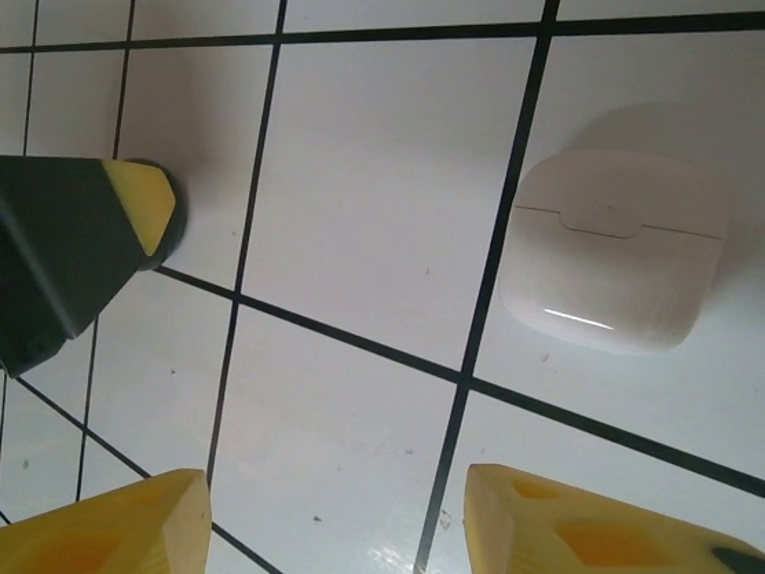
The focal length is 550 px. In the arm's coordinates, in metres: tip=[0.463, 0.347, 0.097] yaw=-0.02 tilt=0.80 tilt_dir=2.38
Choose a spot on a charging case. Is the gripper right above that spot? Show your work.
Charging case: at (617, 233)
Where the gripper would land: (501, 421)
Gap right in the image ≈ 0.033 m
Gap up in the image ≈ 0.050 m
Image right, in the arm's axes = (cos(yaw), sin(yaw)) = (cos(-0.02), sin(-0.02)) = (1.000, -0.020)
Image up, in the arm's axes = (-sin(yaw), cos(yaw)) = (0.020, 1.000)
Move = gap right × image right + gap up × image up = 0.033 × (1.000, -0.020) + 0.050 × (0.020, 1.000) = (0.034, 0.049) m
Target = tip + move = (0.463, 0.347) + (0.034, 0.049) = (0.497, 0.396) m
Distance to move = √(0.034² + 0.049²) = 0.060 m
Lined up (within 0.02 m)? 0.060 ≥ 0.02, so no
